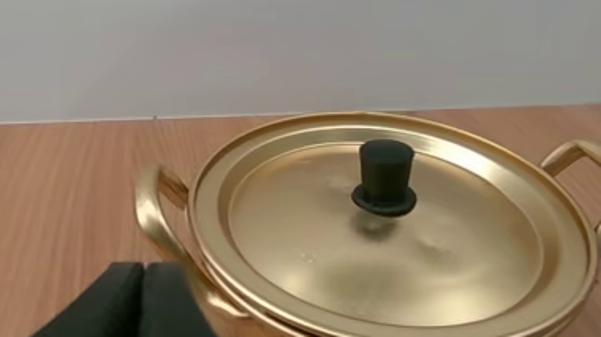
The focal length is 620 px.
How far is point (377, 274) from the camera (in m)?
0.23
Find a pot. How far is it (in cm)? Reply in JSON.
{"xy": [380, 261], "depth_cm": 24.0}
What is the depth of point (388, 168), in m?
0.25
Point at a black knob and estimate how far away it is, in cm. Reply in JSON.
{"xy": [383, 192], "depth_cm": 25.9}
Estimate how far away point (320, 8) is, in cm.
47.0
